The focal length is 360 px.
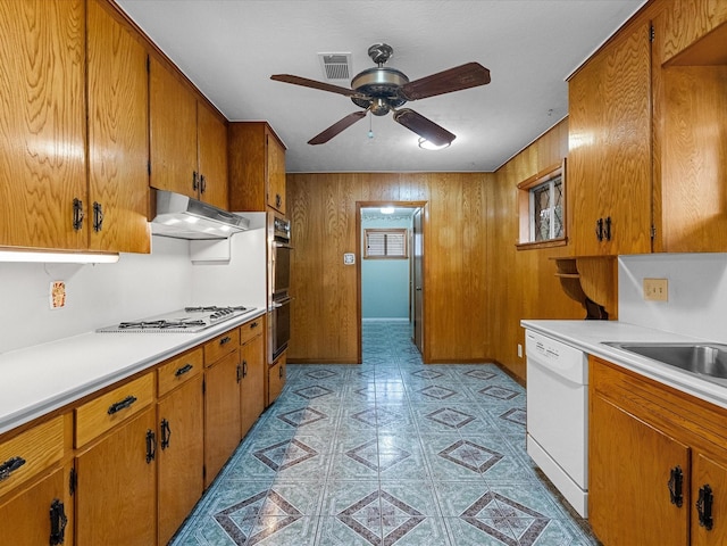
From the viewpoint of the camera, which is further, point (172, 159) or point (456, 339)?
point (456, 339)

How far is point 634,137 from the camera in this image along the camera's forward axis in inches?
66.4

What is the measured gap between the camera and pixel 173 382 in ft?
5.21

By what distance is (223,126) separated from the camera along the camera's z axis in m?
2.88

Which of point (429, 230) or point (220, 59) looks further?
point (429, 230)

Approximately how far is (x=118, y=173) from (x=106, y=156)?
0.11 metres

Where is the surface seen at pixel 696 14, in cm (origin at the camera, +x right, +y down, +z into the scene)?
(126, -98, 138)

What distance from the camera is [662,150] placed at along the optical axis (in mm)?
1545

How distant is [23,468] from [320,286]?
371cm

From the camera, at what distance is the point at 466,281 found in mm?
4562

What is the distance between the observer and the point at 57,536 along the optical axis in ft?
3.23

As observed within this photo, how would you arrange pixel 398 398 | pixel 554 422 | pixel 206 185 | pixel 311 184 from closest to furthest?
pixel 554 422
pixel 206 185
pixel 398 398
pixel 311 184

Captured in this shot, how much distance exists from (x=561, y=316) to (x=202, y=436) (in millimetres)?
2706

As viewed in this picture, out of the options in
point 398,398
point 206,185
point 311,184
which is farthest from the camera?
point 311,184

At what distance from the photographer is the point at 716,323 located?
160 cm

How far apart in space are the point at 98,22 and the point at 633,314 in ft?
9.83

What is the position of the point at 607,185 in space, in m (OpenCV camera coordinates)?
(1.26, -0.45, 1.88)

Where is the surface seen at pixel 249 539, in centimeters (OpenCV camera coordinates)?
(-52, 121, 166)

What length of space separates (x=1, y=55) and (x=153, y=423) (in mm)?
1345

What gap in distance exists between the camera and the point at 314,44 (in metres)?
1.92

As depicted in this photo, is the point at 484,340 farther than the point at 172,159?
Yes

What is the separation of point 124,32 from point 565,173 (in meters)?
2.95

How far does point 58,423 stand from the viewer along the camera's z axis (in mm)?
1004
